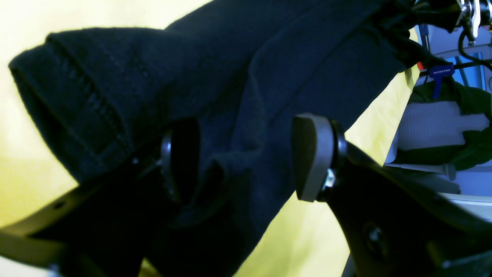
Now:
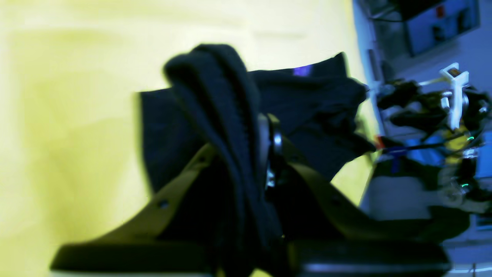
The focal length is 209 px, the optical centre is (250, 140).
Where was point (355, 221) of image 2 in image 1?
on the gripper
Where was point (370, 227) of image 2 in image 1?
on the gripper
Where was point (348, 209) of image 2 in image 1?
on the gripper
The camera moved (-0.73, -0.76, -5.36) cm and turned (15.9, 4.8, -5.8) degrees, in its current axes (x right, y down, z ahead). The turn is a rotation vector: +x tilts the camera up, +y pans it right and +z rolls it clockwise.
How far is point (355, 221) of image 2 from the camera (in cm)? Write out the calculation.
In image 1: it moves with the camera, so can't triangulate
Depth by eye ≈ 6.0 cm
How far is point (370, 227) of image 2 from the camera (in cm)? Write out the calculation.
In image 1: it moves with the camera, so can't triangulate
Depth by eye ≈ 5.8 cm
